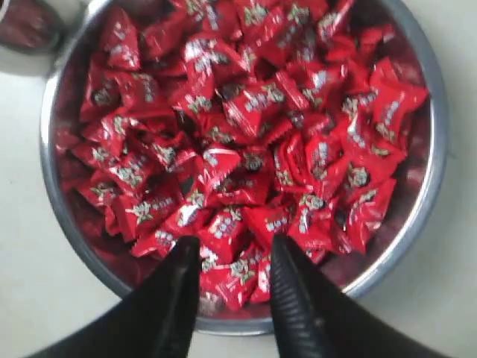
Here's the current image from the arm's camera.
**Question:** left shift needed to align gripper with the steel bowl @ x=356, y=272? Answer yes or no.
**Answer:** no

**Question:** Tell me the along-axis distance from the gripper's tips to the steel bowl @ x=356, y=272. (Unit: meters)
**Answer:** 0.061

